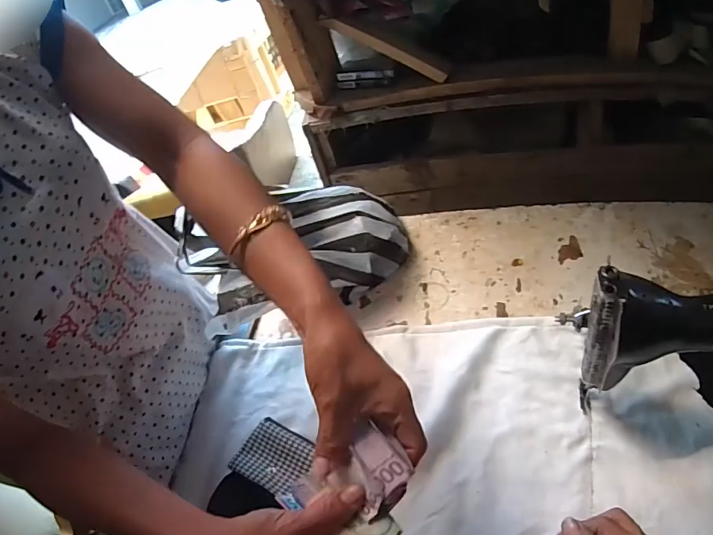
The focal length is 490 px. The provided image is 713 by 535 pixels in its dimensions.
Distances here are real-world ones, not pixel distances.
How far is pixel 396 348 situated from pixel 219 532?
1.122ft

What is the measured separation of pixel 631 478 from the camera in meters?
0.39

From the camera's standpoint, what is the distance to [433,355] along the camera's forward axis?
0.56m

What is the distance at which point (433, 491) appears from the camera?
17.65 inches

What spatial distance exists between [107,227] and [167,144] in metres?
0.10

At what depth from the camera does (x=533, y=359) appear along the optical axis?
0.52m

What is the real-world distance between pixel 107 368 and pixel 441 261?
45.0cm

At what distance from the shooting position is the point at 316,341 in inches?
12.82

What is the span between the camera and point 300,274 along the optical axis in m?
0.34

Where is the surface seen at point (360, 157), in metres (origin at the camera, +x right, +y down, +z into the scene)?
(0.007, -0.195, 0.850)

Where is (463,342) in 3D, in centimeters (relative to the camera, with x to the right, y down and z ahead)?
(12.5, 8.7, 56.0)

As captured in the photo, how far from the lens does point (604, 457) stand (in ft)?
1.37

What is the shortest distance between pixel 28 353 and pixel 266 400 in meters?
0.31

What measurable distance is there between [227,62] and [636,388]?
293.8cm

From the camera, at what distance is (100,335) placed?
0.42m

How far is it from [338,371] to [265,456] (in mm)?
261

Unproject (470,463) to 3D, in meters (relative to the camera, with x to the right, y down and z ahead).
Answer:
(0.116, 0.197, 0.457)

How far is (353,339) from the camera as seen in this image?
32.5 centimetres
